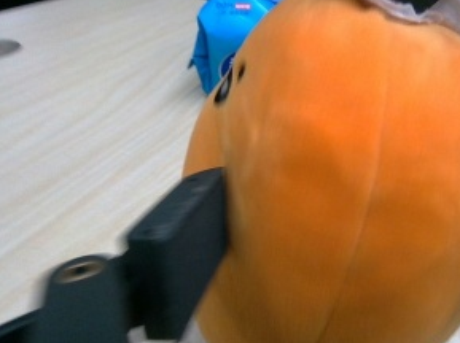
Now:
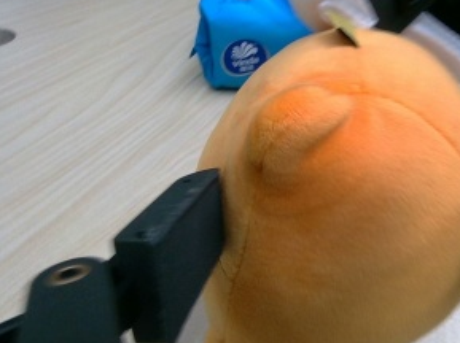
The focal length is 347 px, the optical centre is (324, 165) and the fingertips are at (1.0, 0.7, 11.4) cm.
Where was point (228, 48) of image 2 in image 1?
[226, 60]
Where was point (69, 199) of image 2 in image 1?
[56, 210]
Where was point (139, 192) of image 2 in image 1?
[127, 205]
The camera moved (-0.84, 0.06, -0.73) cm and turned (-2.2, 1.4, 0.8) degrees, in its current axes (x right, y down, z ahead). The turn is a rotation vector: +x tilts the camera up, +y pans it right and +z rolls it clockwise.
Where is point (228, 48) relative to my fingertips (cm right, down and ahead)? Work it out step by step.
In image 1: (226, 60)
Lens distortion: small
With the camera's turn undone = (226, 60) rotated by (2.2, -1.4, -0.8) degrees = (214, 46)
Disparity in x = 214 - 228 = -14 px
Pixels from centre = 214 - 324 = -110 px
Depth = (focal length * move right - pixels from centre * move ahead) / disparity = (347 * (-0.84) - (-110) * (-0.73)) / (-14) = (-291.48 - 80.3) / (-14) = -371.78 / (-14) = 26.6 cm
Right of the camera = (x - centre x) * depth / focal length = (228 - 324) * 26.6 / 347 = -7.4 cm
Down from the camera = (y - centre y) * depth / focal length = (48 - 165) * 26.6 / 347 = -9.0 cm
From the fingertips = (right, down, depth) - fingertips = (-7.4, -9.0, 26.6) - (1.0, 0.7, 11.4) = (-8.4, -9.7, 15.2) cm
Would the fingertips close on that exact spot? no
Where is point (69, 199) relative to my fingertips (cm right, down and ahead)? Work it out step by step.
In image 1: (56, 210)
Lens distortion: small
With the camera's turn undone = (56, 210) rotated by (2.2, -1.4, -0.8) degrees = (44, 201)
Disparity in x = 44 - 69 = -25 px
Pixels from centre = 44 - 324 = -280 px
Depth = (focal length * move right - pixels from centre * move ahead) / disparity = (347 * (-0.84) - (-280) * (-0.73)) / (-25) = (-291.48 - 204.4) / (-25) = -495.88 / (-25) = 19.8 cm
Right of the camera: about -14.8 cm
Down from the camera: about 2.0 cm
From the fingertips = (right, down, depth) - fingertips = (-14.8, 2.0, 19.8) - (1.0, 0.7, 11.4) = (-15.8, 1.3, 8.4) cm
Would the fingertips close on that exact spot? no
